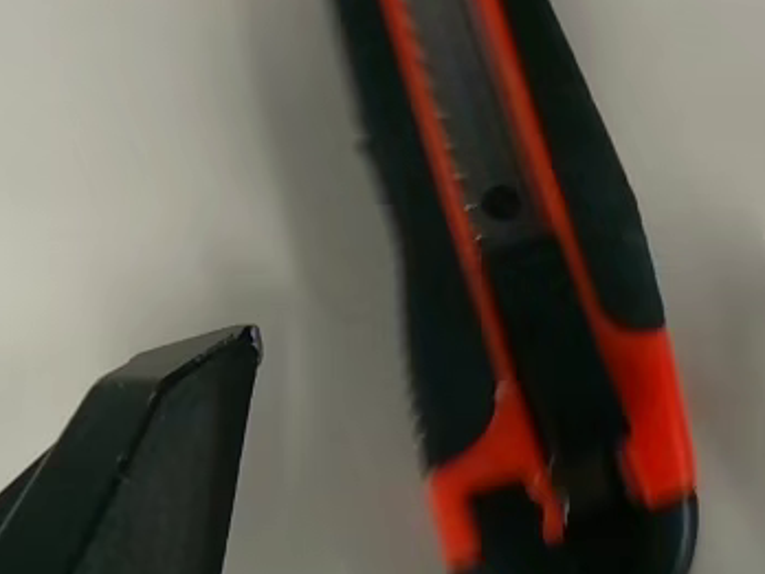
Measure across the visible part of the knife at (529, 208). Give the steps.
Physical size ≈ 3.2 cm
Edge pixels: (399, 236), (629, 187)
Apparent size = √((629 - 399)² + (236 - 187)²) = 235 px
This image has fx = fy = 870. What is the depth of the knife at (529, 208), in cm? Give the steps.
Depth = focal length · physical size / apparent size = 870 · 3.2 / 235 = 11.8 cm
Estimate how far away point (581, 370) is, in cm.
11.2
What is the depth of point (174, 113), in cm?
12.7
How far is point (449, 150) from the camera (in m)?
0.119
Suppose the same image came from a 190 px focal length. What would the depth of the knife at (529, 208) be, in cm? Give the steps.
Depth = focal length · physical size / apparent size = 190 · 3.2 / 235 = 2.6 cm
